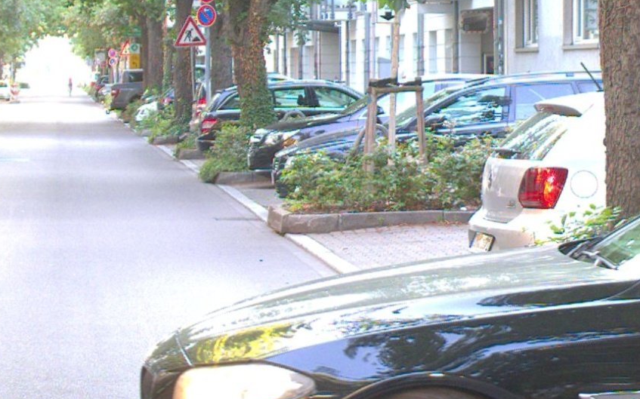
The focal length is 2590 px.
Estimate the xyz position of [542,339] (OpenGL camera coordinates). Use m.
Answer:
(0.62, -0.39, -7.22)

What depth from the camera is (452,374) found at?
7124 mm

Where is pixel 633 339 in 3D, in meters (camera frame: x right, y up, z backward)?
(0.87, -0.39, -7.19)

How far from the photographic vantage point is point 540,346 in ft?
23.7

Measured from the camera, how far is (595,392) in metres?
7.19

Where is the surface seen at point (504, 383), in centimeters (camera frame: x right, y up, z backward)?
(51, -50, -713)

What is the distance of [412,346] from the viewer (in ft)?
24.0

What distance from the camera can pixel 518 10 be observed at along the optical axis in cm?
5773

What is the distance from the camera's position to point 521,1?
52.3 m

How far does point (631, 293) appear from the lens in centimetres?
732

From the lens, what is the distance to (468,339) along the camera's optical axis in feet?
23.9

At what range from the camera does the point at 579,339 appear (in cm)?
719
